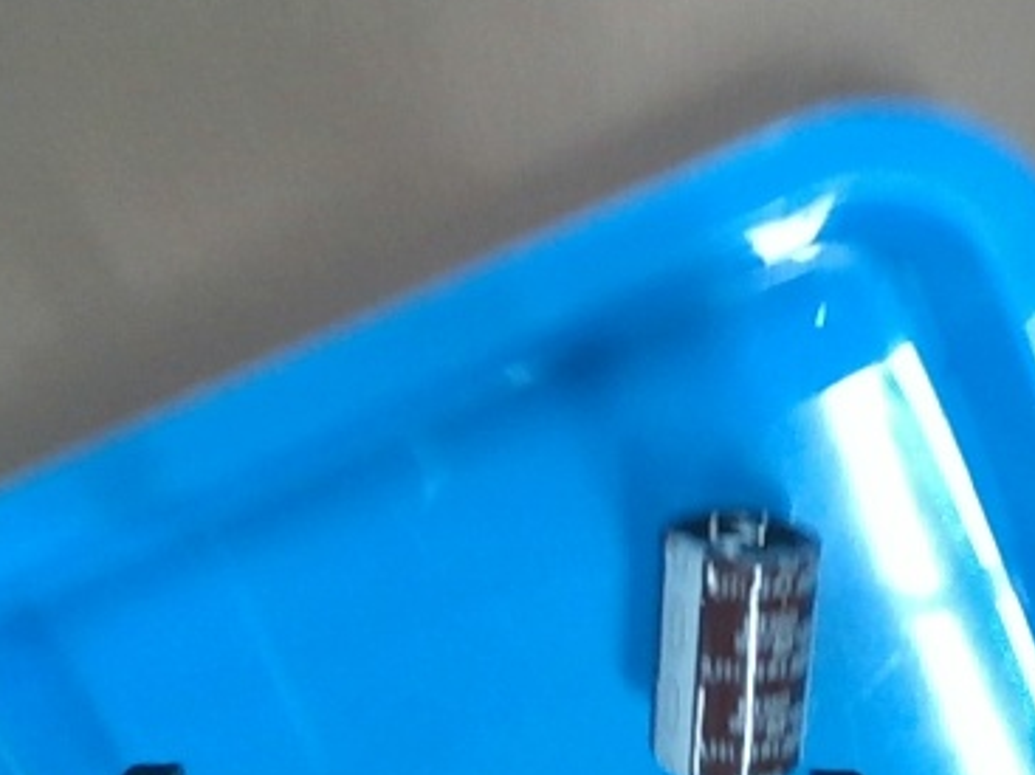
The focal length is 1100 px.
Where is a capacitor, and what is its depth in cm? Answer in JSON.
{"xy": [740, 646], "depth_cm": 19.6}
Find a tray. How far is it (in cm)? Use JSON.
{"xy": [362, 666], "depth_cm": 23.0}
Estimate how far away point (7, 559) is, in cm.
19.6
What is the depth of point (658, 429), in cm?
21.4
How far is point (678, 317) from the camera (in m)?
0.209
